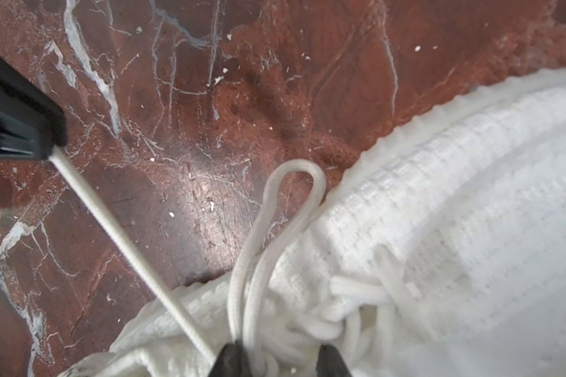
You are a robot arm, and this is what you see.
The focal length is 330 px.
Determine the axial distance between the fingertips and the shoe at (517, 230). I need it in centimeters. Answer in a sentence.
The approach-axis offset between the TCP and the shoe at (517, 230) is 2.0 centimeters.
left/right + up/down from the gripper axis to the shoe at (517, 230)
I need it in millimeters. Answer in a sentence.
To line the gripper up with the shoe at (517, 230) in its own frame, it should move 75 millimeters to the right and 27 millimeters up.
